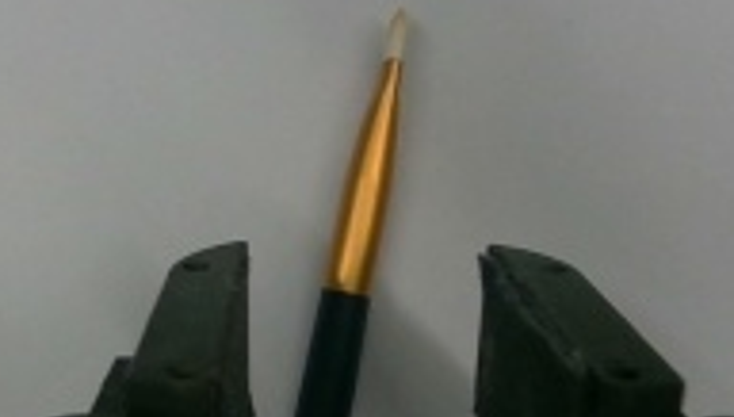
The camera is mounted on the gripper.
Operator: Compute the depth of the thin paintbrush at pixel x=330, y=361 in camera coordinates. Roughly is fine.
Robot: Approximately 120 millimetres
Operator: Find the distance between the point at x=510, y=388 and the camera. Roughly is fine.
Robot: Approximately 90 millimetres
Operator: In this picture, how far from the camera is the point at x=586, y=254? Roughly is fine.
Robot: Approximately 131 millimetres
